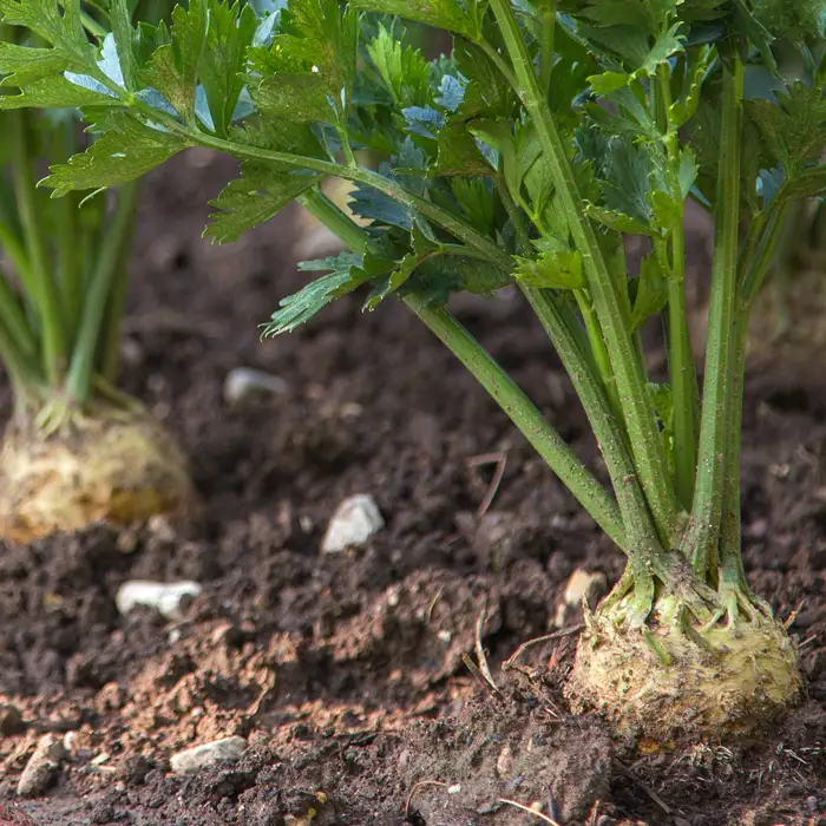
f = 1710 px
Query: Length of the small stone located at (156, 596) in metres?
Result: 0.050 metres
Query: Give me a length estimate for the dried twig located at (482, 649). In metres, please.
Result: 0.046 metres
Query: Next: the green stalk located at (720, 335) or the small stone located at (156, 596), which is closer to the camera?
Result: The green stalk
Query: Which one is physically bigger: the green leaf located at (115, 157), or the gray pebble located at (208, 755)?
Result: The green leaf
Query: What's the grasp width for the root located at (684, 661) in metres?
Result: 0.096 metres
